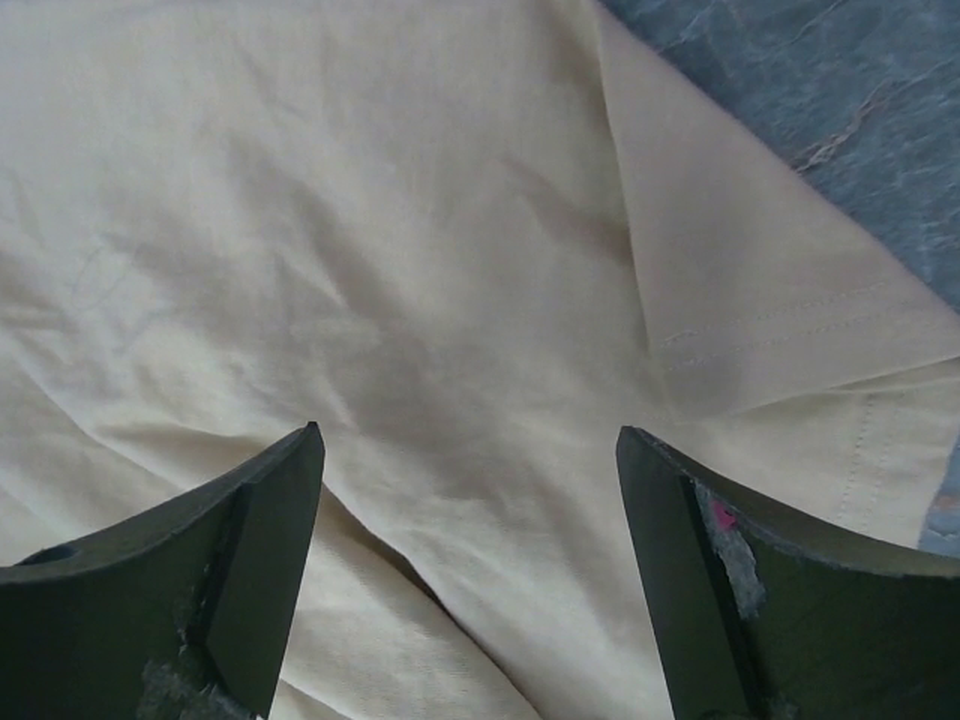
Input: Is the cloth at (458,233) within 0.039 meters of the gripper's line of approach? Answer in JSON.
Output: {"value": true}
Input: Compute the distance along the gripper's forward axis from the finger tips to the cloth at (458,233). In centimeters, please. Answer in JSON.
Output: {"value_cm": 5.9}
